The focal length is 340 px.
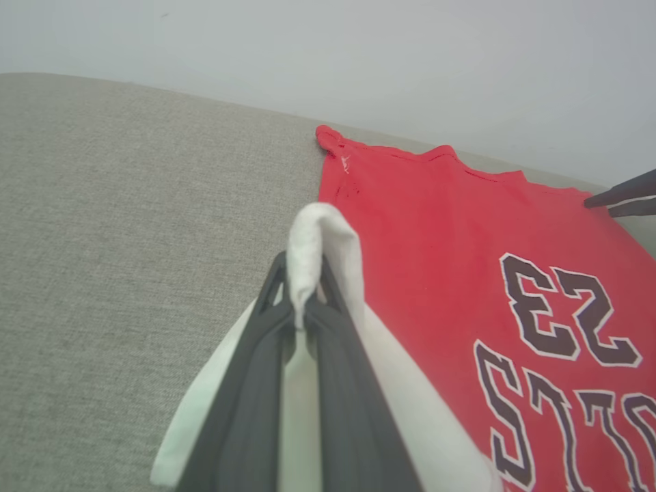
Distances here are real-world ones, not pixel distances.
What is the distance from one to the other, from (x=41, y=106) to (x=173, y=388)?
31.3cm

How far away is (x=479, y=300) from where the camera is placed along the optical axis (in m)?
0.231

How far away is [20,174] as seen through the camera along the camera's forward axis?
218 millimetres

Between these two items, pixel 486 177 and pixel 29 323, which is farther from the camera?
pixel 486 177

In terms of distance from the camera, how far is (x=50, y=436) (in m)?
0.129

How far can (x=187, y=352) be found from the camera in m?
0.163

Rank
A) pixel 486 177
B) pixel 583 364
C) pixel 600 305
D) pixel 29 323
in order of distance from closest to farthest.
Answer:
1. pixel 29 323
2. pixel 583 364
3. pixel 600 305
4. pixel 486 177

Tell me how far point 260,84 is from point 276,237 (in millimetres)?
404

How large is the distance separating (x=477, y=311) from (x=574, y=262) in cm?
13.3

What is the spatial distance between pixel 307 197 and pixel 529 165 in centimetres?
56.0

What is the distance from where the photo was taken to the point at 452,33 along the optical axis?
1.588 ft

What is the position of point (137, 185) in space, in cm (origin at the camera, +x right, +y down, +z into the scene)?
(-13.8, -4.4, 23.4)

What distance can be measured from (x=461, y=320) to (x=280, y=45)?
47.3 centimetres

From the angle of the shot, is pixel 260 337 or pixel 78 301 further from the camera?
pixel 78 301

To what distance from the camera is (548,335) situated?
0.224m

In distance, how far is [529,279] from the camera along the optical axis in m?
0.258

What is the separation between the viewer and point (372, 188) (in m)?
0.295

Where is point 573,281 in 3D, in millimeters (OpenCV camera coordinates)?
(196, 29, 270)

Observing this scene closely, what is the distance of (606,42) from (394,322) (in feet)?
1.976

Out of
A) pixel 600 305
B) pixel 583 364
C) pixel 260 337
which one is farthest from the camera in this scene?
pixel 600 305

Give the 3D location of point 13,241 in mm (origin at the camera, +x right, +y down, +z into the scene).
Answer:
(-182, -2, 181)

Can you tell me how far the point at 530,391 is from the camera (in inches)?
7.64

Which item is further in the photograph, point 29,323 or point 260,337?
point 29,323
